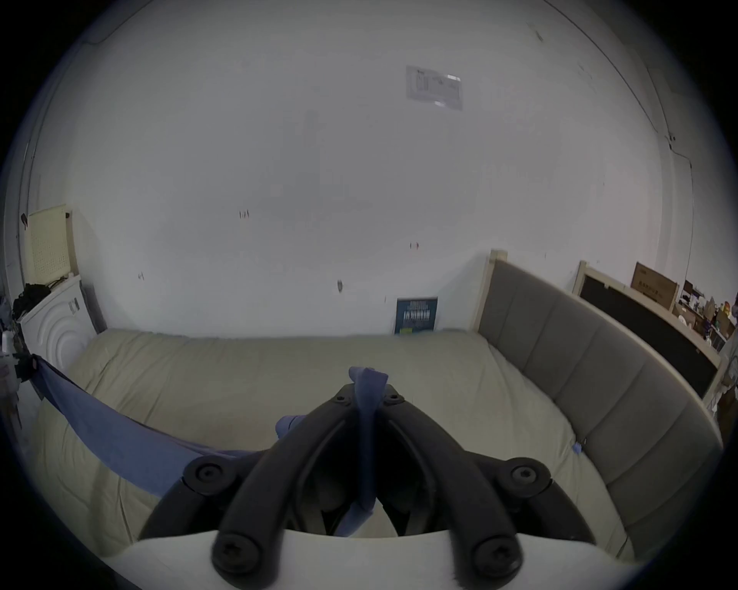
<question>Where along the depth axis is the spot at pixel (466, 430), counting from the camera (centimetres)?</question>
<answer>Roughly 41.5 centimetres.</answer>
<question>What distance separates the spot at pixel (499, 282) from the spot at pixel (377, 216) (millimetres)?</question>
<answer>It comes to 504 millimetres.</answer>
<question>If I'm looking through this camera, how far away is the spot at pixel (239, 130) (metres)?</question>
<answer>It's about 0.524 metres away.</answer>
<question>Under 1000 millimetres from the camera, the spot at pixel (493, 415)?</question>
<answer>yes</answer>
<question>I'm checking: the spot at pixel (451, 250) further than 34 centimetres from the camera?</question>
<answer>yes</answer>
